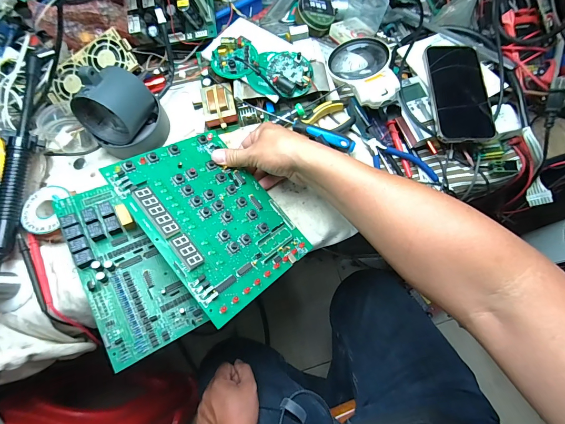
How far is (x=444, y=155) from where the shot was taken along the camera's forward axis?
1.461 ft

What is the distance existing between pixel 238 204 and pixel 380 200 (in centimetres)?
17.5

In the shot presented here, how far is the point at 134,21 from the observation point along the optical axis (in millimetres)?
445

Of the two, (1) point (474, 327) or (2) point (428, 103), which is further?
(2) point (428, 103)

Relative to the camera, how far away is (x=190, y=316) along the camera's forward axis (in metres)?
0.367

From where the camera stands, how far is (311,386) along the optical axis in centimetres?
68.3

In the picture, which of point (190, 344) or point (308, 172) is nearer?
point (308, 172)

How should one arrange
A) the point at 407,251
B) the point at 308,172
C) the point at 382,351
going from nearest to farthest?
1. the point at 407,251
2. the point at 308,172
3. the point at 382,351

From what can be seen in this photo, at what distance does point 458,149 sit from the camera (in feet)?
1.474

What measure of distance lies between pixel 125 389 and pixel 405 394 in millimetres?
746

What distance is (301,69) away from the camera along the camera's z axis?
1.454ft

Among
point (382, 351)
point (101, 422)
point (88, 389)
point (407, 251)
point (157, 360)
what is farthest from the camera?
point (157, 360)

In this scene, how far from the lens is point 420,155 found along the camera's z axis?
1.493 ft

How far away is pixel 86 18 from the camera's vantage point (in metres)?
0.441

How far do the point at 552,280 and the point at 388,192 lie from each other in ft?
0.452

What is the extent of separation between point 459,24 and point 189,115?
45.9cm

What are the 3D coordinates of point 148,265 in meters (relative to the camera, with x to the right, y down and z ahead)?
(-0.170, 0.068, 0.380)

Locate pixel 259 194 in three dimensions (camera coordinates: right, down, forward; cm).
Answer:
(-3.1, -2.4, 40.4)

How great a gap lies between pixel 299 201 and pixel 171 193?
17.0 centimetres

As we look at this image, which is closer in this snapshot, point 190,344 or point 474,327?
point 474,327

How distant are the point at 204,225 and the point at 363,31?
1.411ft

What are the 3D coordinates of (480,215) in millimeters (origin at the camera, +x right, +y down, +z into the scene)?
(171, 3, 260)

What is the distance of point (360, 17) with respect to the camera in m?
0.520
